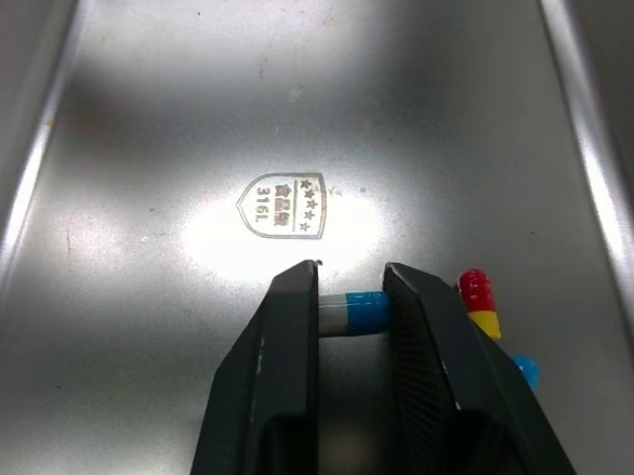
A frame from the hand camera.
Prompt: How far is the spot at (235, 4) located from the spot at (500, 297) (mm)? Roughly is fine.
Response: 127 mm.

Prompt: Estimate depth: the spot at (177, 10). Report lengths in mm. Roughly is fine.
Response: 145 mm.

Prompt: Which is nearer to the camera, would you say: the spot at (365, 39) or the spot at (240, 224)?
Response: The spot at (240, 224).

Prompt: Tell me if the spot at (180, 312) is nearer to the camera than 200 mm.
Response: Yes.

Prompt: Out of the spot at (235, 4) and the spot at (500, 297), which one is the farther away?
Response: The spot at (235, 4).

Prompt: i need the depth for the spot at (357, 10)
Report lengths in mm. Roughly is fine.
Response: 145 mm.

